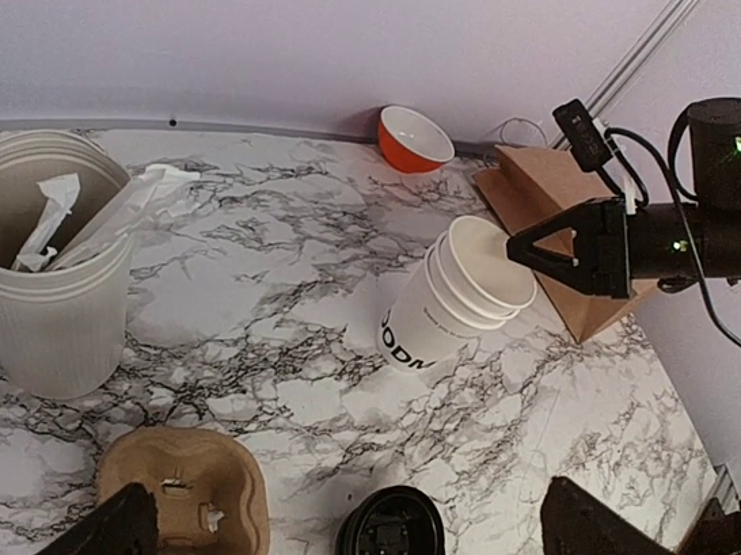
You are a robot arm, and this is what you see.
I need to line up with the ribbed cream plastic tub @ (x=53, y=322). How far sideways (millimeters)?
It comes to 151 millimeters to the left.

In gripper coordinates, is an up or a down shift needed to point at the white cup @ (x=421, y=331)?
It's down.

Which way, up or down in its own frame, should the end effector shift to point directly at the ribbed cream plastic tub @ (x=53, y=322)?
Move down.

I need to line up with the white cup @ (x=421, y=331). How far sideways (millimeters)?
It comes to 59 millimeters to the right.

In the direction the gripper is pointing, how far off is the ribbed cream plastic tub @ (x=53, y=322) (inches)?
I'd say 4.4 inches.

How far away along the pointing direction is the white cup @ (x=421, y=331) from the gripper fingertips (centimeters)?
The white cup @ (x=421, y=331): 24.2 centimeters.

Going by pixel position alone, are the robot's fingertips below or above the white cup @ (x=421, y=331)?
The robot's fingertips appear below the white cup @ (x=421, y=331) in the photo.

